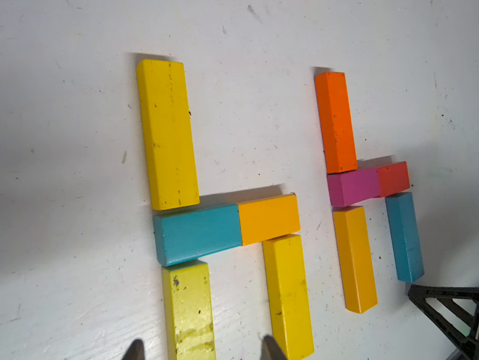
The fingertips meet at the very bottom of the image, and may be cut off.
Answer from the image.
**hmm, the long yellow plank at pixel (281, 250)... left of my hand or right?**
right

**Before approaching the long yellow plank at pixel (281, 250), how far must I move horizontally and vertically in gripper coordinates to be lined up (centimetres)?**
right: 6, down: 6

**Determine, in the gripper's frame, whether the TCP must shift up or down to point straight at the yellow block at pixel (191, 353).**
down

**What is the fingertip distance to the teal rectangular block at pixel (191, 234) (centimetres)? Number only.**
10

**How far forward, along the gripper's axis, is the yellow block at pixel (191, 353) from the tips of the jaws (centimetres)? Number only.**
6

